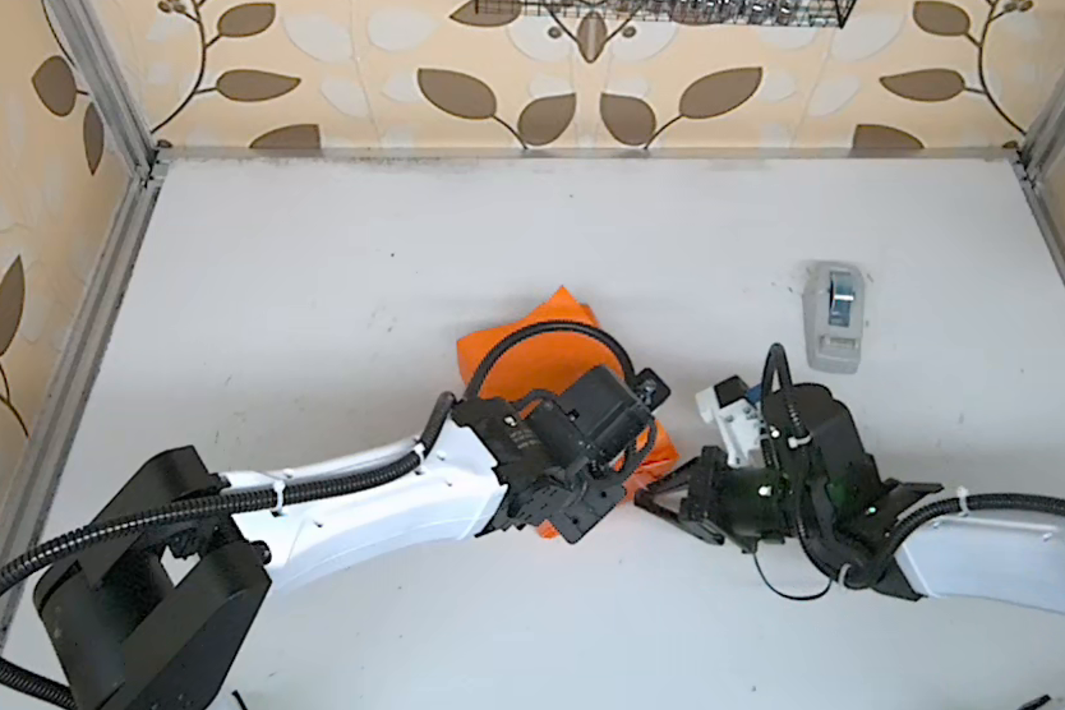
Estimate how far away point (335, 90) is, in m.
1.179
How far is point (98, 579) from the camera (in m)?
0.468
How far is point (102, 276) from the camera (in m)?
1.168
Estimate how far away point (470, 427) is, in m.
0.613
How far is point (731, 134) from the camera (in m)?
1.236
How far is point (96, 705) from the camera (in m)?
0.446
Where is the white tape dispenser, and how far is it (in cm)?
(834, 291), 102.3 cm
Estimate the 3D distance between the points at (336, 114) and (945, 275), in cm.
77.5
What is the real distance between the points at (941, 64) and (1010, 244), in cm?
23.5
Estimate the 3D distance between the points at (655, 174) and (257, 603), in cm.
88.4
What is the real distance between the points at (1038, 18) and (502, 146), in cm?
66.5
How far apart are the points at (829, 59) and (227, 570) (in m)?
0.947
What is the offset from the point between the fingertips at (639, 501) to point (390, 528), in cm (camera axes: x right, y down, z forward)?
-18.1, -7.9, -35.0
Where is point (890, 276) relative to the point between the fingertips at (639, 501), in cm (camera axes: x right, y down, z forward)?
32.1, -20.4, 22.4
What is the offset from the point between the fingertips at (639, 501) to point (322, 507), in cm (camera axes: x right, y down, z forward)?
-21.3, -9.8, -37.8
